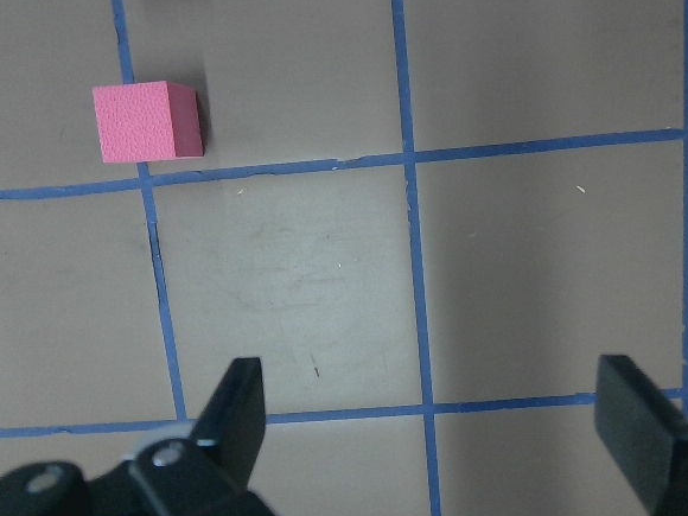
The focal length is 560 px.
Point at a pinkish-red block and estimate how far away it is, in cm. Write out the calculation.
Pixel: (148, 122)
Edge pixels: (98, 126), (197, 117)
Span in pixels = √((197 - 98)² + (126 - 117)²) = 99 px
Real span ≈ 7.7 cm
Distance from the camera = focal length · real span / span in pixels = 560 · 7.7 / 99 = 43.6 cm
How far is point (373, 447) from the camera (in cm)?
53.7
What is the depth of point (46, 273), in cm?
52.2
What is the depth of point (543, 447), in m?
0.529
